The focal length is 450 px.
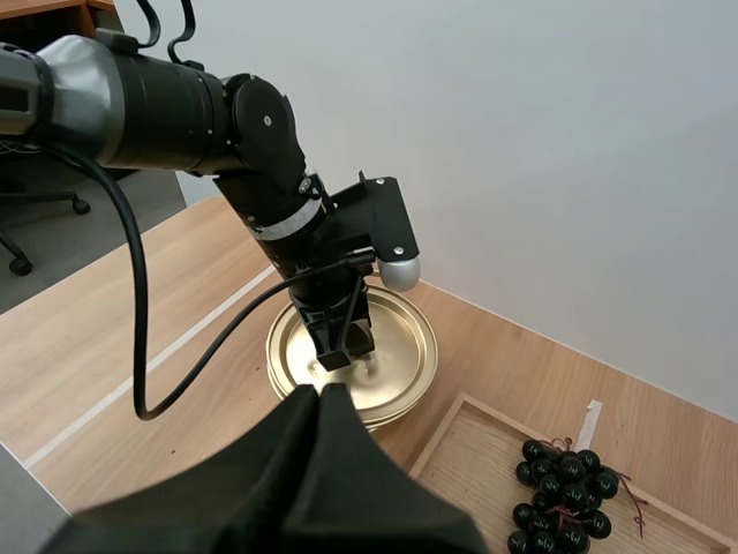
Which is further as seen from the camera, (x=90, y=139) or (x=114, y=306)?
(x=114, y=306)

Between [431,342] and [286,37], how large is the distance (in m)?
0.385

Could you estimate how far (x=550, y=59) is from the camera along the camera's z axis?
1.232 feet

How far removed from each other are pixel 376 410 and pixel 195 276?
0.362m

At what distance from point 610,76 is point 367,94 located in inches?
9.77

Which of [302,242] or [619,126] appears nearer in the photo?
[302,242]

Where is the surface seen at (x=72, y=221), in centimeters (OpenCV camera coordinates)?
(-121.7, -24.3, 178.1)

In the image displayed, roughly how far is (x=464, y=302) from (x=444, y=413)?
0.569 ft

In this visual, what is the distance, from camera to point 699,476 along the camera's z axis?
0.436 metres

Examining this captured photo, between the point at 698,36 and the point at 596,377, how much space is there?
352mm

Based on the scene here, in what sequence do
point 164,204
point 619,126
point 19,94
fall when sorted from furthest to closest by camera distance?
1. point 164,204
2. point 619,126
3. point 19,94

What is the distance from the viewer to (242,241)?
0.688 m

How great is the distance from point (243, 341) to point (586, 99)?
443mm

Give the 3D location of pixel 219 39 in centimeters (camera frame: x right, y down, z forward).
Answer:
(-20.1, -31.4, 57.6)

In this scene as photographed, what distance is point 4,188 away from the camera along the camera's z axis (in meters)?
1.922

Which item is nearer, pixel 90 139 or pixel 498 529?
pixel 90 139

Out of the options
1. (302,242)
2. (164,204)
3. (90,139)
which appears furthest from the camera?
(164,204)

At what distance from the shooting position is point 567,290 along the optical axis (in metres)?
0.504

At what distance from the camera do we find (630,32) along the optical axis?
1.097ft

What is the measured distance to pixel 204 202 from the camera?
0.764 metres

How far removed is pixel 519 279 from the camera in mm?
534

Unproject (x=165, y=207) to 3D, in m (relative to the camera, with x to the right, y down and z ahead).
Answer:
(-0.876, -0.311, 1.865)

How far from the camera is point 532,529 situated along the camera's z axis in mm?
364
